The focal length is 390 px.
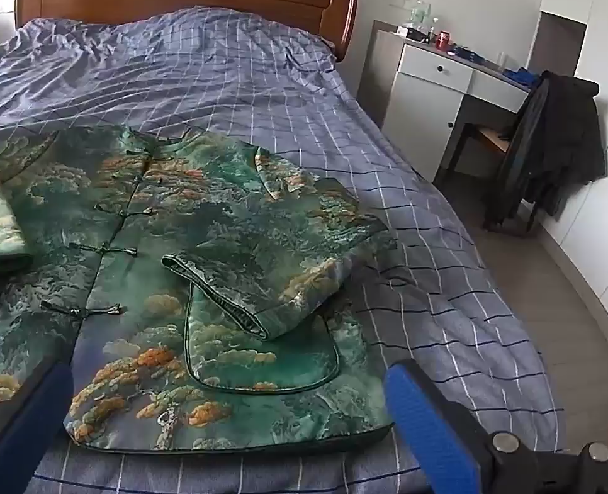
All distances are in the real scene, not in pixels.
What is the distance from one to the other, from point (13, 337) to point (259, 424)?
0.23 metres

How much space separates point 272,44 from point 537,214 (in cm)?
179.0

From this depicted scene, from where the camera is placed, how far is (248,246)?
435 millimetres

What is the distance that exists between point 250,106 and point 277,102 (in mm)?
101

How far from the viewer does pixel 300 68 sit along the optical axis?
56.73 inches

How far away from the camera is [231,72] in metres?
1.29

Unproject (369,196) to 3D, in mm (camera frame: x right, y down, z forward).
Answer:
(118, -89, 678)

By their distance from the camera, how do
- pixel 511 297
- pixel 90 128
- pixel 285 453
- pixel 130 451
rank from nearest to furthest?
pixel 130 451, pixel 285 453, pixel 90 128, pixel 511 297

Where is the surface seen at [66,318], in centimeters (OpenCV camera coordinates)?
(-21.5, 6.7, 30.3)

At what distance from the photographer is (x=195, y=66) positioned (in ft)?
4.21

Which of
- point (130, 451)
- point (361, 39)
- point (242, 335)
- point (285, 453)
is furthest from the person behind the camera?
point (361, 39)

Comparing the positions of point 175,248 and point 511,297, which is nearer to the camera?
point 175,248

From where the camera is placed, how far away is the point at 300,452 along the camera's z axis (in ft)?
0.91

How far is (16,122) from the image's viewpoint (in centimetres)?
62.7

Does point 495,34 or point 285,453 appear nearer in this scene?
point 285,453

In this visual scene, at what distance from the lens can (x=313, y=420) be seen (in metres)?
0.28

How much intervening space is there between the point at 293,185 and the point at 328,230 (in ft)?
0.54

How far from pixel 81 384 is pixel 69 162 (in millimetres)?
427

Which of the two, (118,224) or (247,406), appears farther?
(118,224)

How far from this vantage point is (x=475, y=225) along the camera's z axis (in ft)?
6.49

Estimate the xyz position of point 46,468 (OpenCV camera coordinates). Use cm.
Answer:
(-19.9, 18.5, 22.5)

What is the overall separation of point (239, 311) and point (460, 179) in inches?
94.63

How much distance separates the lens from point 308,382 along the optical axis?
316 mm
